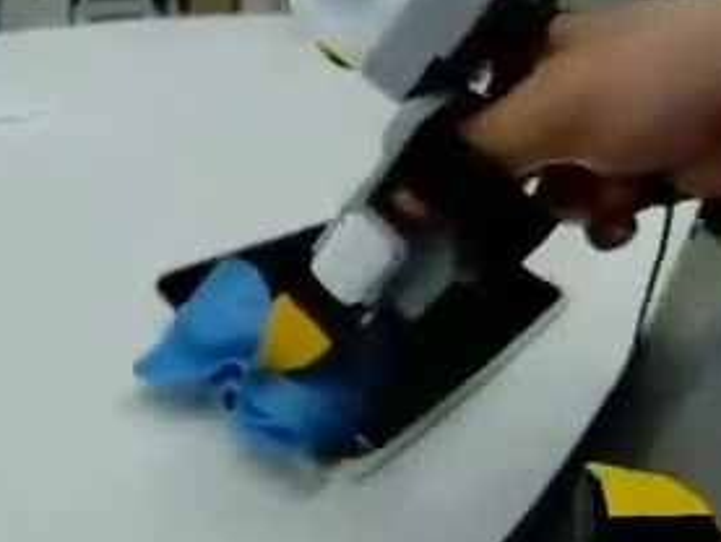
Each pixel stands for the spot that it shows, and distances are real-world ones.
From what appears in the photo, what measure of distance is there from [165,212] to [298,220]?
0.317 ft

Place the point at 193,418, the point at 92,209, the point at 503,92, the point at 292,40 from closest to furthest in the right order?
the point at 503,92 < the point at 193,418 < the point at 92,209 < the point at 292,40

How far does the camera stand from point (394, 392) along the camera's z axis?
264 mm

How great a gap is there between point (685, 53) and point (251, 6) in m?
1.714

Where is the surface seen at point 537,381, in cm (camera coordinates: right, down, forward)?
(10.1, 6.2, 29.6)

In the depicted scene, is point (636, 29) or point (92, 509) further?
point (92, 509)

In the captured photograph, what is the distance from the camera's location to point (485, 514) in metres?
0.215

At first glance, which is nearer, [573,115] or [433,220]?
[573,115]

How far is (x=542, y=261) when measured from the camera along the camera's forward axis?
41.7 cm

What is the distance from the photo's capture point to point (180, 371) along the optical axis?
224 millimetres

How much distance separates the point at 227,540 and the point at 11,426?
0.346 feet

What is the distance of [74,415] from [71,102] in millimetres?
479

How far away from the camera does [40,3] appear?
93.96 inches

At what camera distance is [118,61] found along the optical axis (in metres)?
0.748

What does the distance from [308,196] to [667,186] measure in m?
0.304

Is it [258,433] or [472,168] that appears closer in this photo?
[472,168]

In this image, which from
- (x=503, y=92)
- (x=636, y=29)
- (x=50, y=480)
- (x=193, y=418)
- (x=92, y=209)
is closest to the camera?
(x=636, y=29)

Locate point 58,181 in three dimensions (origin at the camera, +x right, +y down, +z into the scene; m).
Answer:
(-0.238, -0.070, 0.388)

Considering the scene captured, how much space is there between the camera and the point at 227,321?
0.241 metres

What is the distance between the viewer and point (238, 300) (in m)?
0.253

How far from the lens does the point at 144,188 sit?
0.402 m

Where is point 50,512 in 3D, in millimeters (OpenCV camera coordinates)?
(-110, 94, 170)

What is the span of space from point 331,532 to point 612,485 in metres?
0.127
